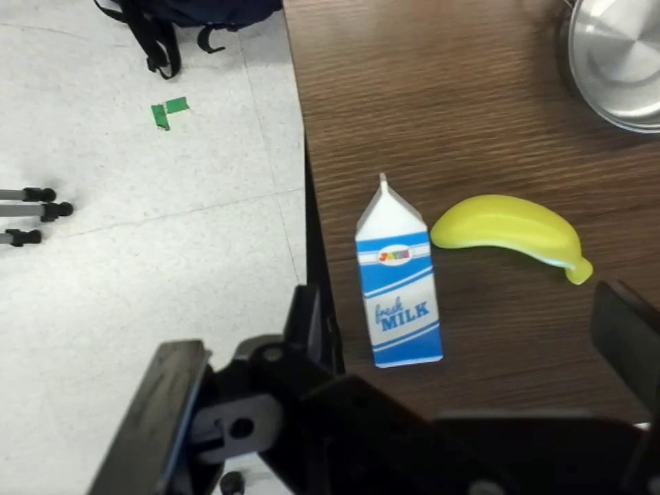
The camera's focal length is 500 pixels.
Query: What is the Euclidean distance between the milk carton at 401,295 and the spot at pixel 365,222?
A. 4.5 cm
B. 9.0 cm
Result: A
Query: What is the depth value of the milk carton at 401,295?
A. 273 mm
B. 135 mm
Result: A
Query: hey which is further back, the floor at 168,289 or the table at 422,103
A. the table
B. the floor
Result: B
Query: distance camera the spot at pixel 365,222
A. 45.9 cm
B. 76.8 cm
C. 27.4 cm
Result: C
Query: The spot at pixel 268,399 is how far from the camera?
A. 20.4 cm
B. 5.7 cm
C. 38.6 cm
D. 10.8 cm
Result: D
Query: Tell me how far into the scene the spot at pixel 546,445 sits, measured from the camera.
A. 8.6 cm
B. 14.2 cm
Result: A
